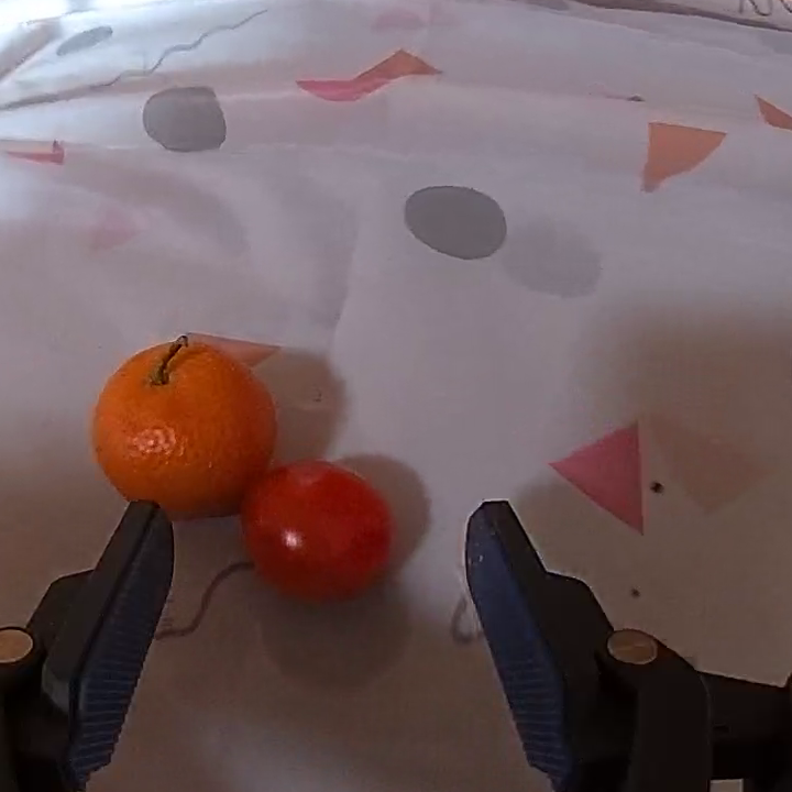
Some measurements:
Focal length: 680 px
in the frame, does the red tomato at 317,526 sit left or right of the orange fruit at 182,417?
Right
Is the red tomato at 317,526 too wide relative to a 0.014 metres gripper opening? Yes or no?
Yes
